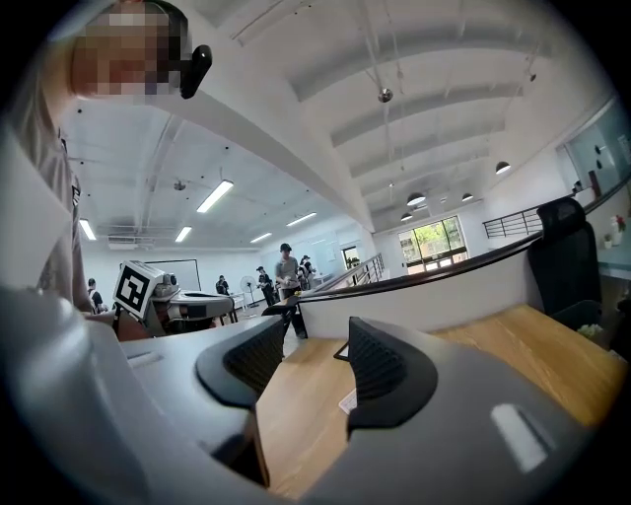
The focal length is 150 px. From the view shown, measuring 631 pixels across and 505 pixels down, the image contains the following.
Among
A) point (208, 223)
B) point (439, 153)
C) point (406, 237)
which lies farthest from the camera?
point (406, 237)

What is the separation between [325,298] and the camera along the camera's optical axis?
845 mm

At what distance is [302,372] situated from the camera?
1.786 feet

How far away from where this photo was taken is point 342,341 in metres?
0.742

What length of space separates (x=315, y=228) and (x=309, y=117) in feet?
13.769

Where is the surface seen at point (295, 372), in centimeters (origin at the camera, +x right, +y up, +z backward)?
(-8.3, -55.6, -55.0)

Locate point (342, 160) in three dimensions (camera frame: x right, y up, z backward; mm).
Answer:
(770, 2359, -3624)

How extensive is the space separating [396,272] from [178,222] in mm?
8732

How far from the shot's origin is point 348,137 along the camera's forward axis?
2780 millimetres

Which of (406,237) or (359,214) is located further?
(406,237)

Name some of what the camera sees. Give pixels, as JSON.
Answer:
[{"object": "calculator", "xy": [346, 400]}]

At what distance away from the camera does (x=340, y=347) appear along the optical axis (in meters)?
0.688

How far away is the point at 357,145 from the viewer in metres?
3.233

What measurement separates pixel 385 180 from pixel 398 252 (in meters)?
3.038

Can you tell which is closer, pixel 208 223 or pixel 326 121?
pixel 326 121

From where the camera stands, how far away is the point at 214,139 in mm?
2048

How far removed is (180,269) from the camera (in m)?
1.915

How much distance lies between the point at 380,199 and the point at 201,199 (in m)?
6.624
